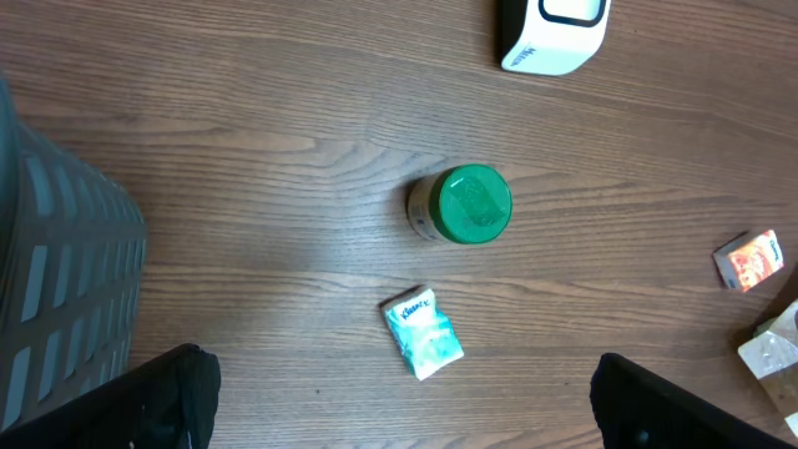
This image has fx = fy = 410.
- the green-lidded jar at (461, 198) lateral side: right
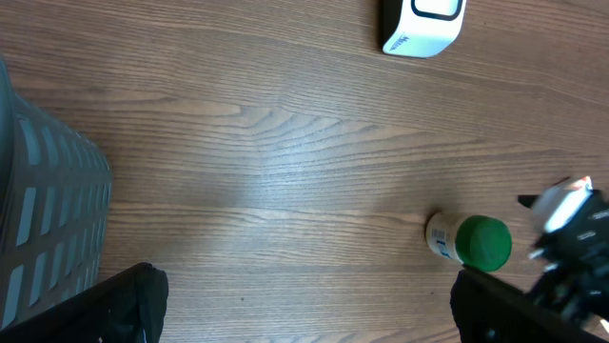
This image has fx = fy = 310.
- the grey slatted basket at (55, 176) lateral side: left
